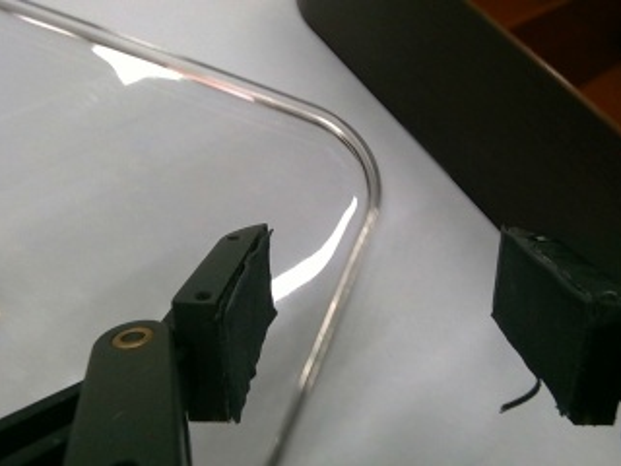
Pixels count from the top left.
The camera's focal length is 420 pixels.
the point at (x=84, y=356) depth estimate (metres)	0.135
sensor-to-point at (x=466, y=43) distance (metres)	0.122
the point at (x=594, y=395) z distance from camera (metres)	0.066
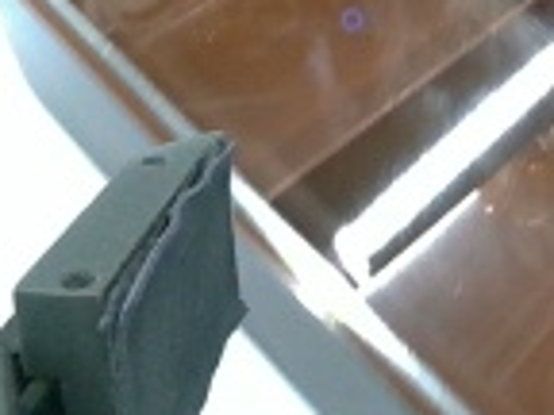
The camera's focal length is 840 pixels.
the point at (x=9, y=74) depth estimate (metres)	0.238
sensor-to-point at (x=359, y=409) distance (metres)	0.155
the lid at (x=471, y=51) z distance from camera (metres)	0.206
